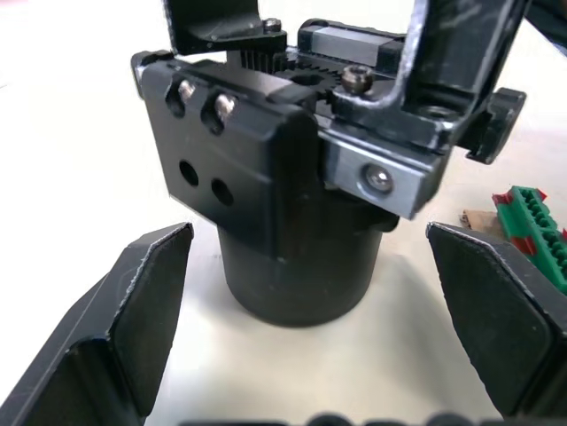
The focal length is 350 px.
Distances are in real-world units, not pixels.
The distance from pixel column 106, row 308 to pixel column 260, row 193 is 33 millimeters.
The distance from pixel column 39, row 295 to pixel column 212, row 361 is 56 millimeters.
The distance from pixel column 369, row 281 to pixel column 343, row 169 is 56 millimeters.
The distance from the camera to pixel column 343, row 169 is 63 millimeters.
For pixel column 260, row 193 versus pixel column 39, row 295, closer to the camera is pixel column 260, row 193.
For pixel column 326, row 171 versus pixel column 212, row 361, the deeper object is pixel column 212, row 361.
